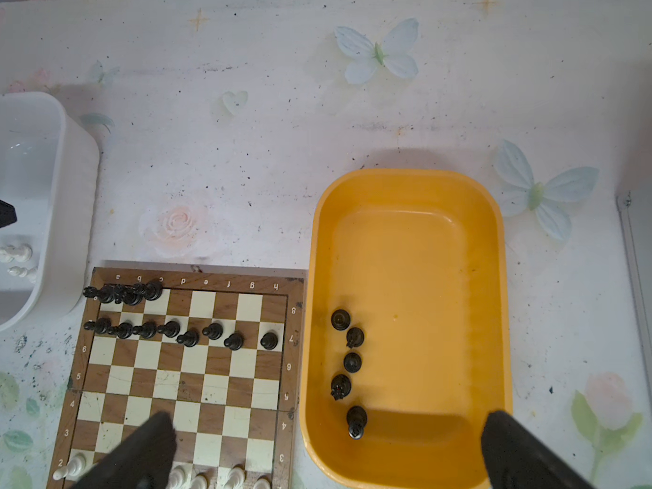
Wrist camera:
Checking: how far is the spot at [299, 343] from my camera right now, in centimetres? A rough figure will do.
The depth is 31 cm.

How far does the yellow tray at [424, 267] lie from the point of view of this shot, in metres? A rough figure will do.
It's about 0.33 m away.

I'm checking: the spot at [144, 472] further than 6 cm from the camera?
Yes

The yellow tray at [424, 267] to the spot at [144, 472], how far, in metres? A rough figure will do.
Straight line: 0.29 m.

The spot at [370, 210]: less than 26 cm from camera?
No

